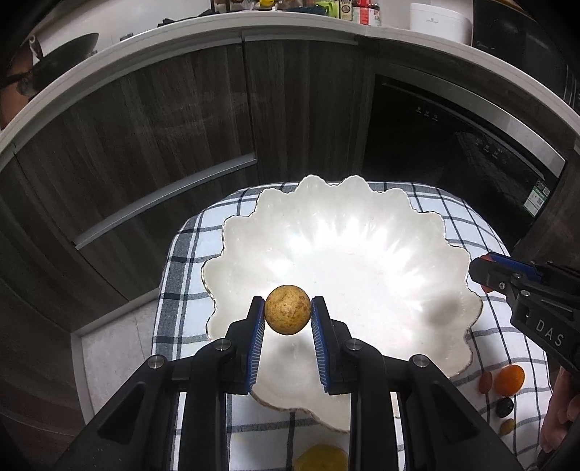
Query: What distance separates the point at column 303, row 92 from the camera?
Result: 495 millimetres
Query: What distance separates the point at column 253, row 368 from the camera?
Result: 72 millimetres
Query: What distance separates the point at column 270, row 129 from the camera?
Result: 539 millimetres
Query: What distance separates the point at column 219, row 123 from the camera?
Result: 456 millimetres
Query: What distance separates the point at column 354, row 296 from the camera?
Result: 245 millimetres
